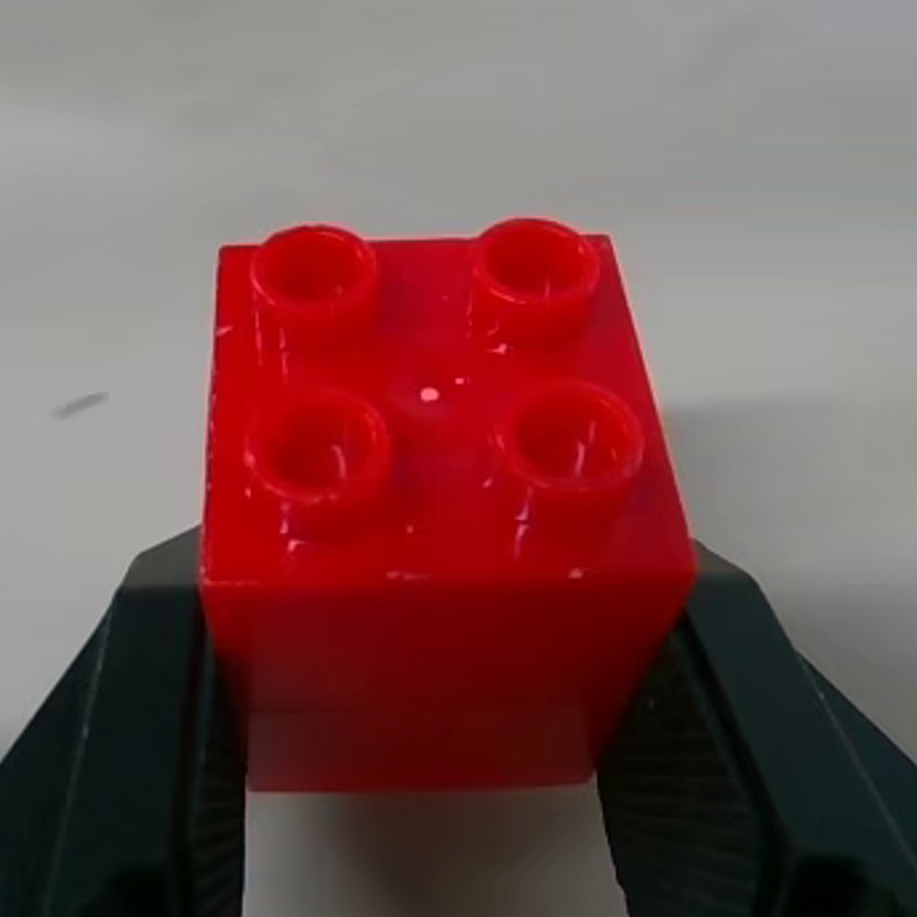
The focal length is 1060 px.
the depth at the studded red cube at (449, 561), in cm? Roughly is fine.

7 cm

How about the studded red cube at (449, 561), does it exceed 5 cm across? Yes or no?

No

